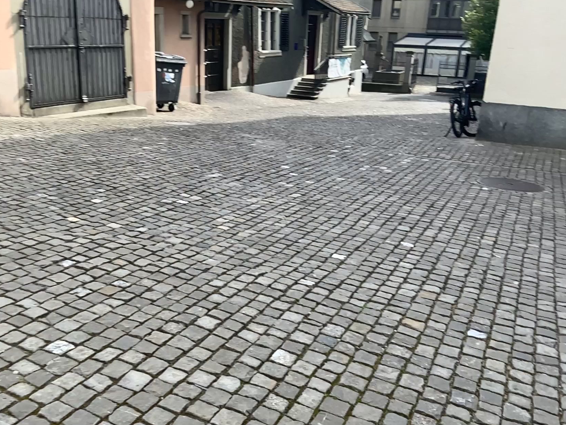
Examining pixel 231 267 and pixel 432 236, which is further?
pixel 432 236

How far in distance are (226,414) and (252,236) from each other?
2149 millimetres

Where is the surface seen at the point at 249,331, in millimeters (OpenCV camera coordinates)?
(-167, 601, 2757)

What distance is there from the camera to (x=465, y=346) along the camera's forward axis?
2830 mm

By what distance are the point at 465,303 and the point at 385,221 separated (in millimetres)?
1652

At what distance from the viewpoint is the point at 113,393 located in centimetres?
217

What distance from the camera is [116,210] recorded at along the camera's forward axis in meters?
4.50

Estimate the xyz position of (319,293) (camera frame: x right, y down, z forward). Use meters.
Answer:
(0.22, 0.48, 3.30)

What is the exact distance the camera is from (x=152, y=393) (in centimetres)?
220

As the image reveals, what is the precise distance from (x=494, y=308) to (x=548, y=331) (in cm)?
33

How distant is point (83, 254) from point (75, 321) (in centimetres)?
92

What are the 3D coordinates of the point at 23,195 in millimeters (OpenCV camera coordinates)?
(-2283, -151, 4737)

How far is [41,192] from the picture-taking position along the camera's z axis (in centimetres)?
486

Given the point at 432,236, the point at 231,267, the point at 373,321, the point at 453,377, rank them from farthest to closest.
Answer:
the point at 432,236
the point at 231,267
the point at 373,321
the point at 453,377

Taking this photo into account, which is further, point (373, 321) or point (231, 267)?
point (231, 267)

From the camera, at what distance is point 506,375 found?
2.61 meters

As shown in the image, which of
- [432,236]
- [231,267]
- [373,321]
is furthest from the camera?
[432,236]

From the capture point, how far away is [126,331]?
8.63ft

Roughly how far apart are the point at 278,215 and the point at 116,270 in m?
1.79

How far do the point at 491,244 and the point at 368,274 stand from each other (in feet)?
4.78

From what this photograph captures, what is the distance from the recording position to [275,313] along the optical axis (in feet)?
9.77

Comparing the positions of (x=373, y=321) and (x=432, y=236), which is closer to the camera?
(x=373, y=321)

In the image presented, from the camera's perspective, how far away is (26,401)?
2.07 meters
